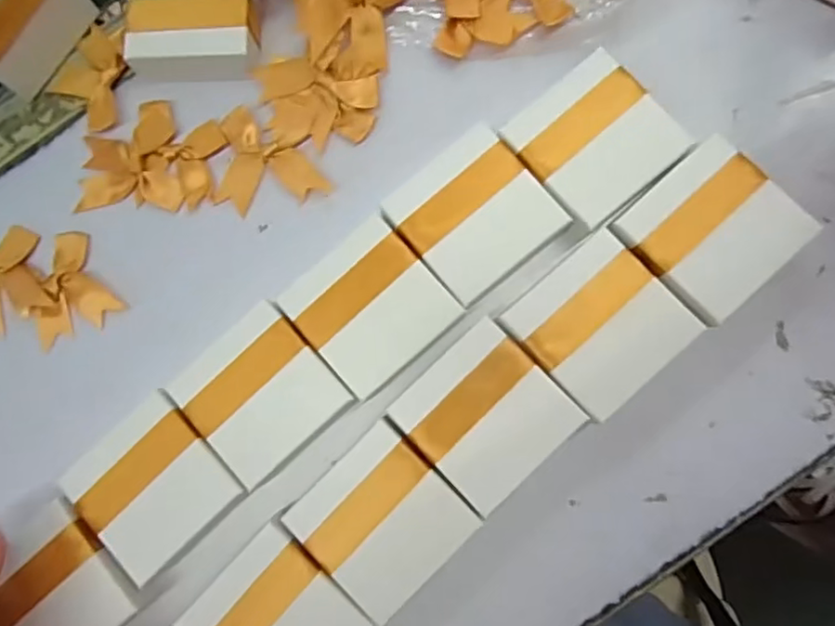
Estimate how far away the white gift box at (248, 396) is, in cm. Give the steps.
Edge pixels: (204, 440), (310, 348)
Actual size ≈ 7.3 cm
Size in the image = √((310 - 204)² + (440 - 348)²) = 140 px
Focal length ≈ 610 px
Distance from the camera = focal length · actual size / size in the image = 610 · 7.3 / 140 = 31.8 cm
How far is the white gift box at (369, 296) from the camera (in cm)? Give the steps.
Edge pixels: (316, 352), (419, 259)
Actual size ≈ 7.3 cm
Size in the image = √((419 - 316)² + (352 - 259)²) = 139 px
Distance from the camera = focal length · actual size / size in the image = 610 · 7.3 / 139 = 32.0 cm
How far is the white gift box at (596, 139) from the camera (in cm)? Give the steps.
Edge pixels: (543, 185), (648, 94)
Actual size ≈ 7.3 cm
Size in the image = √((648 - 543)² + (185 - 94)²) = 139 px
Distance from the camera = focal length · actual size / size in the image = 610 · 7.3 / 139 = 32.0 cm
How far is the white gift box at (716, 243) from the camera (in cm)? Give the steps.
Edge pixels: (662, 280), (767, 175)
Actual size ≈ 7.5 cm
Size in the image = √((767 - 662)² + (280 - 175)²) = 148 px
Distance from the camera = focal length · actual size / size in the image = 610 · 7.5 / 148 = 30.9 cm
